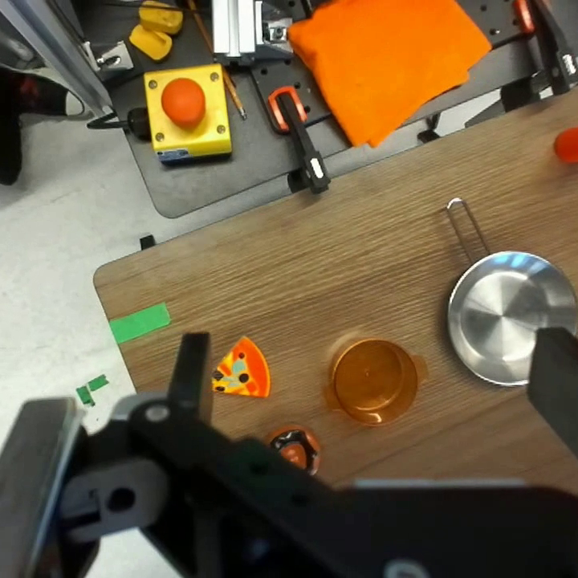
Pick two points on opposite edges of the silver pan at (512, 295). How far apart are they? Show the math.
Real span ≈ 11.9 cm
Edge pixels: (454, 347), (523, 252)
Span in pixels = √((523 − 454)² + (347 − 252)²) = 117 px
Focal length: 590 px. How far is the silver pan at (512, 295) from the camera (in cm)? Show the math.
Depth = focal length × real span / span in pixels = 590 × 11.9 / 117 = 60.0 cm
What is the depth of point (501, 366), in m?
0.616
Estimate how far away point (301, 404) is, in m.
0.617
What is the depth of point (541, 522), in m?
0.088
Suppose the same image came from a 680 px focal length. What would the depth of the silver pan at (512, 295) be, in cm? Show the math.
Depth = focal length × real span / span in pixels = 680 × 11.9 / 117 = 69.2 cm
